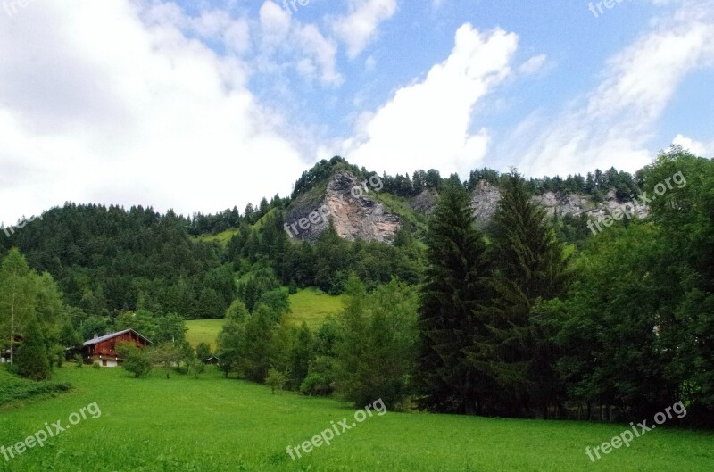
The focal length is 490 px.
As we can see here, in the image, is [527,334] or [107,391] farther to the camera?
[107,391]

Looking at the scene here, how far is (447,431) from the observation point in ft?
73.9

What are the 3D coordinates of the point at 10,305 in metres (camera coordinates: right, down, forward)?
(-33.31, 6.69, 46.69)

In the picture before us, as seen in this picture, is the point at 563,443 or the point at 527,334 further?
the point at 527,334

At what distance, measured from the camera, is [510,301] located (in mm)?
30047

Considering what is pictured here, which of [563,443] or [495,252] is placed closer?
[563,443]

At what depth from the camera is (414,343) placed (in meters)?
35.3

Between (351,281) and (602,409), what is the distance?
22.9 metres

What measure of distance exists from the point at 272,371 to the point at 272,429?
30.7m

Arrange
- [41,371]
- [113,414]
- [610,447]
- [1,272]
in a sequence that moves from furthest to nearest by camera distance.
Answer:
[1,272], [41,371], [113,414], [610,447]

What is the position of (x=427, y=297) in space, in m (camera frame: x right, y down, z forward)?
(4.99, 4.33, 34.16)

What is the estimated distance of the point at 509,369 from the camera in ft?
93.7

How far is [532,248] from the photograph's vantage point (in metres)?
31.2

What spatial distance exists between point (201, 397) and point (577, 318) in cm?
3170

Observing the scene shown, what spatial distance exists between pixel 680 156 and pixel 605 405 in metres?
15.1

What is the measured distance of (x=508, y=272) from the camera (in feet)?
104

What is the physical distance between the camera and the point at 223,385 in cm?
5878

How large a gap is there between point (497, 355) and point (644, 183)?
12732mm

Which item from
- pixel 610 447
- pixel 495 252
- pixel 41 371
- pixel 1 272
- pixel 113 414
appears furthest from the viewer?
pixel 1 272

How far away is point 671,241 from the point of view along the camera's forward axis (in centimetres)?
2219

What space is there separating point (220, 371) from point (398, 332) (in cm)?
5059

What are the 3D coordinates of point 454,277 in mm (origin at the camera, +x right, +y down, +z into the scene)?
(6693, 2873, 33281)

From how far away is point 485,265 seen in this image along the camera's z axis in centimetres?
3306
